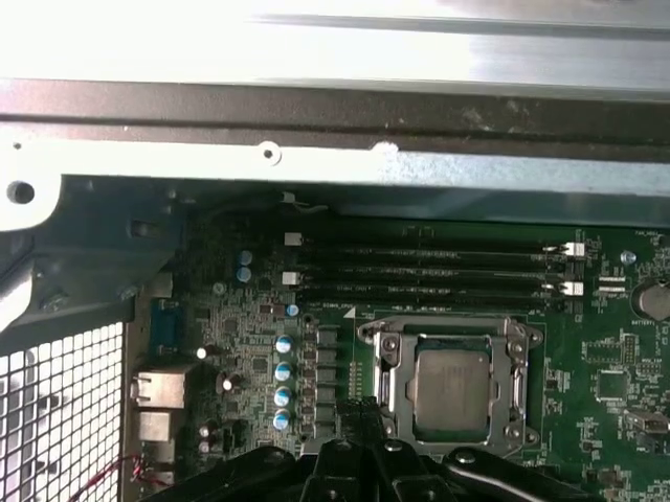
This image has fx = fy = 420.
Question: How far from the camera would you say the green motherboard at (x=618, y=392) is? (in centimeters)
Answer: 23.1 cm

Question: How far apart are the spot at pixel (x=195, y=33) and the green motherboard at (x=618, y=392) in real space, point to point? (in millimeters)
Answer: 326 mm

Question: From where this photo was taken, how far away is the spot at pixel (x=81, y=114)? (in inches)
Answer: 3.2 in

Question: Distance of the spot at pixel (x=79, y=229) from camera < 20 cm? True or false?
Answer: true

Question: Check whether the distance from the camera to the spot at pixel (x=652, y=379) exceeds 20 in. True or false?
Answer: false

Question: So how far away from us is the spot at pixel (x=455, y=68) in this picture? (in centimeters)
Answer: 25.6 cm

